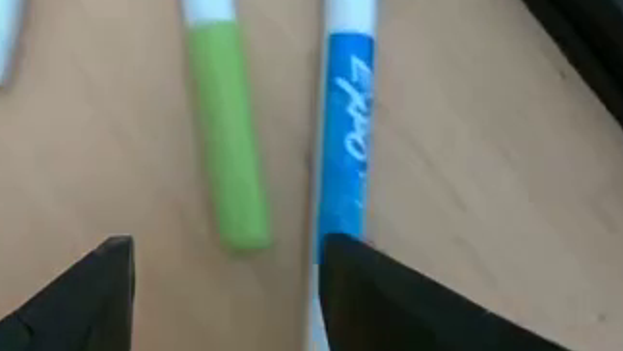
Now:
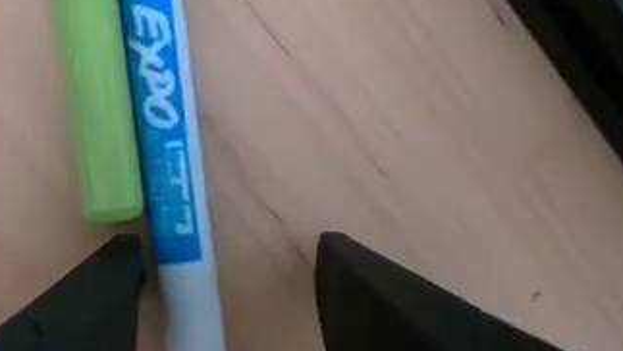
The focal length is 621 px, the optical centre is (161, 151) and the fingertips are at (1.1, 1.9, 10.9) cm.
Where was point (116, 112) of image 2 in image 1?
[246, 158]
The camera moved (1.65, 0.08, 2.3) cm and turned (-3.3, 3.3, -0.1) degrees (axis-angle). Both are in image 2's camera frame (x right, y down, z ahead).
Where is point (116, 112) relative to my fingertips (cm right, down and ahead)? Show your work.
In image 1: (246, 158)
Lens distortion: small
With the camera's turn undone = (246, 158) rotated by (3.3, -3.3, 0.1) degrees = (210, 122)
Shift in x = 210 - 116 = 94 px
Pixels from centre = 210 - 161 = 49 px
Depth = (focal length * move right - pixels from centre * move ahead) / shift = (621 * 1.65 - 49 * 2.3) / 94 = (1024.65 - 112.7) / 94 = 911.95 / 94 = 9.7 cm
Right of the camera = (x - centre x) * depth / focal length = (116 - 161) * 9.7 / 621 = -0.7 cm
Down from the camera = (y - centre y) * depth / focal length = (112 - 151) * 9.7 / 621 = -0.6 cm
Offset = (right, down, depth) - fingertips = (-0.7, -0.6, 9.7) - (1.1, 1.9, 10.9) = (-1.8, -2.5, -1.2) cm
Would the fingertips close on that exact spot? no
